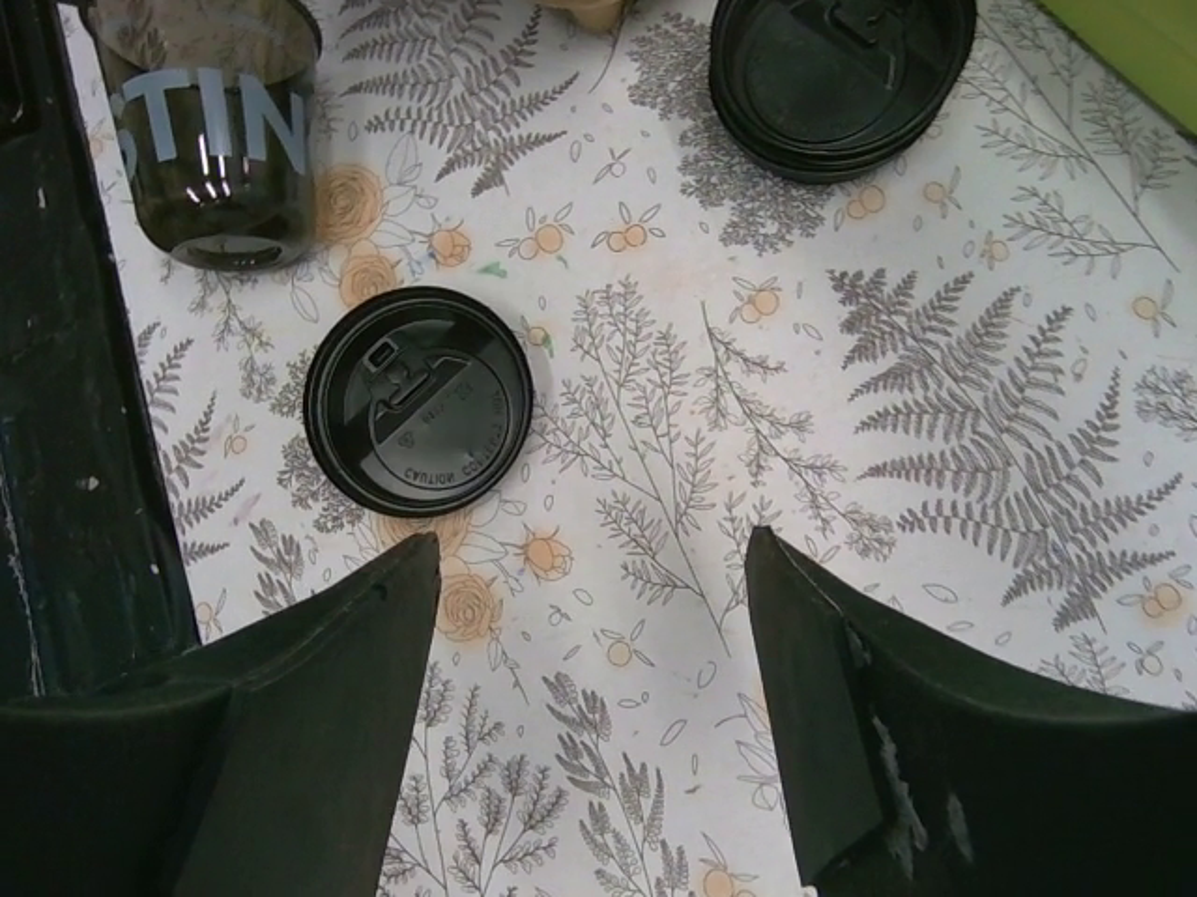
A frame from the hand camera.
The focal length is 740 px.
the lid at pixel x=418, y=397 width across: 93 millimetres.
Distance (the cup at pixel x=210, y=79, the lid at pixel x=418, y=397): 138 millimetres.
